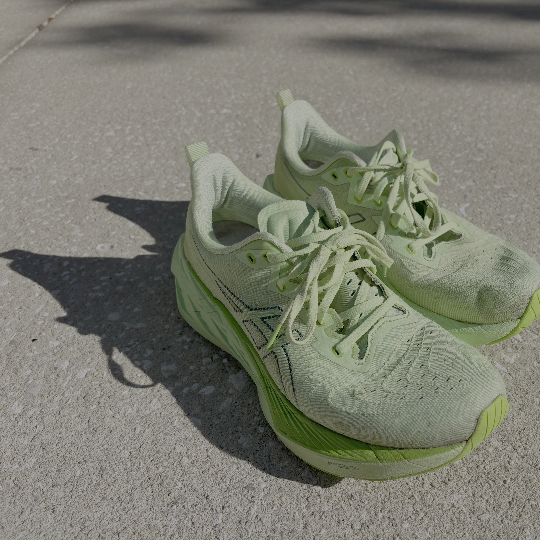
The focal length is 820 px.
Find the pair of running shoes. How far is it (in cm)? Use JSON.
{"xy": [353, 299], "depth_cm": 60.3}
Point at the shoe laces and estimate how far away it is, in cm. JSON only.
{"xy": [328, 279], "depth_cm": 59.0}
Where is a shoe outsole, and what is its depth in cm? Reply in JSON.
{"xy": [292, 419], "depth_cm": 57.6}
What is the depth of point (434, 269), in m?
0.667
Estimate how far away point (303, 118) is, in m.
0.772
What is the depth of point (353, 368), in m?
0.570
